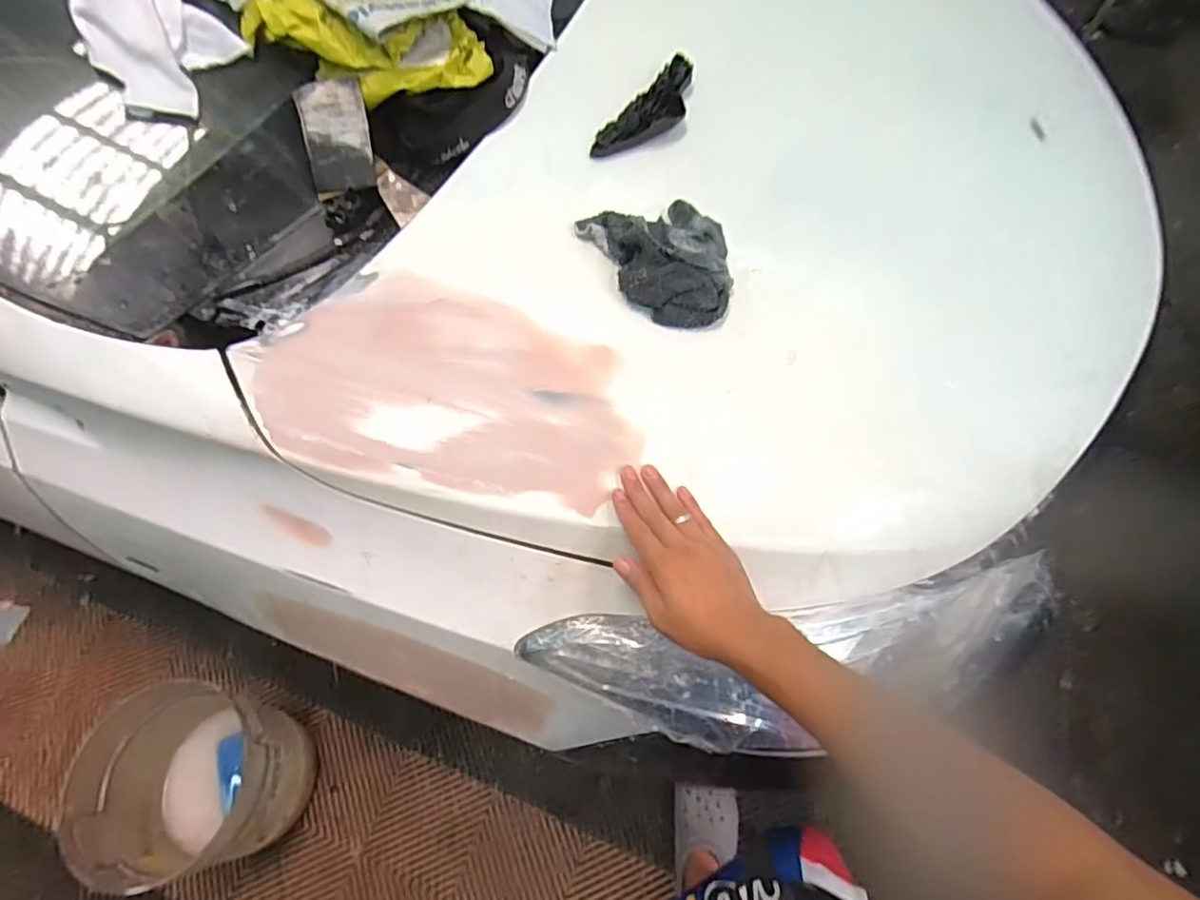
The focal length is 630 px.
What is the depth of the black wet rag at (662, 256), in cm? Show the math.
Edges: (576, 236), (724, 236)
Actual span ~ 15.2 cm
Apparent span = 724 - 576 = 148 px
Depth = focal length * actual span / apparent span = 630 * 15.2 / 148 = 64.7 cm
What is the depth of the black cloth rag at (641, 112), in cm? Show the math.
Edges: (594, 158), (691, 61)
Actual span ~ 15.7 cm
Apparent span = sqrt((691 - 594)**2 + (158 - 61)**2) = 137 px
Depth = focal length * actual span / apparent span = 630 * 15.7 / 137 = 72.2 cm
